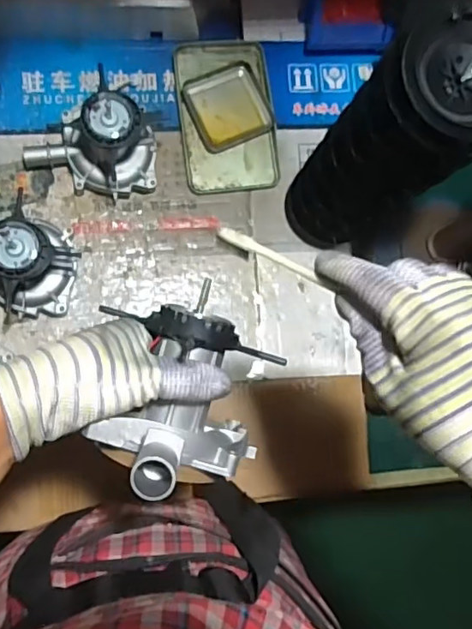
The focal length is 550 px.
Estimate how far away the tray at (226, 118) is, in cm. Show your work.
Opposite edges: (217, 42), (234, 193)
True span ≈ 19.4 cm
Apparent span = √((234 − 217)² + (193 − 42)²) = 152 px
Depth = focal length × true span ÷ apparent span = 550 × 19.4 ÷ 152 = 70.2 cm
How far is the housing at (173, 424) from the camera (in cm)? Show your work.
Opposite edges: (208, 277), (206, 475)
True span ≈ 12.4 cm
Apparent span = √((208 − 206)² + (475 − 277)²) = 198 px
Depth = focal length × true span ÷ apparent span = 550 × 12.4 ÷ 198 = 34.4 cm
